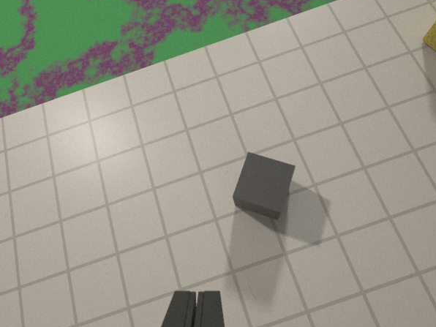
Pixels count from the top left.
(1) Could you estimate how far the cube @ [263, 185] is from the camera, in cm?
Solution: 19.1 centimetres
(2) Could you estimate how far point [167, 243] is from the camera, in cm?
Solution: 21.7 centimetres
(3) Could you estimate how far point [183, 46] is from the camera, in cm?
Solution: 26.9 centimetres
(4) Could you estimate how far point [103, 321] is from the camera, in cm?
Solution: 20.5 centimetres
(5) Could you estimate how far point [181, 103] is from the camera, in cm?
Solution: 25.1 centimetres
(6) Could you estimate how far point [309, 165] is from the camera, in cm?
Solution: 22.3 centimetres
(7) Work out how far point [262, 309] is from the camera's viewpoint. Use cm.
Solution: 19.7 centimetres
